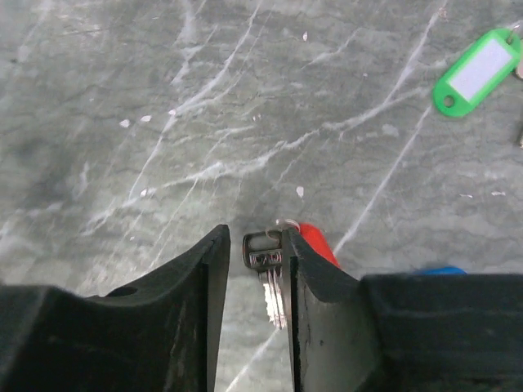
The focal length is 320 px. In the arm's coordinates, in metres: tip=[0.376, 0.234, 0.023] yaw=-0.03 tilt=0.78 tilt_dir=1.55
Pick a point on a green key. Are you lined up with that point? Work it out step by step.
Green key: at (493, 57)
Spot straight below the gripper: (261, 223)
Offset right in the image ≈ 0.113 m
Offset up in the image ≈ 0.083 m
Image right, in the arm's axes = (cos(yaw), sin(yaw)) = (cos(-0.03), sin(-0.03)) = (1.000, -0.030)
Image up, in the arm's axes = (-sin(yaw), cos(yaw)) = (0.030, 1.000)
Move = offset right · image right + offset up · image up = 0.113 · (1.000, -0.030) + 0.083 · (0.030, 1.000) = (0.115, 0.080) m
Target = tip + move = (0.376, 0.234) + (0.115, 0.080) = (0.491, 0.314) m
Length of the move = √(0.115² + 0.080²) = 0.140 m
Lined up (within 0.02 m)? 0.140 ≥ 0.02, so no
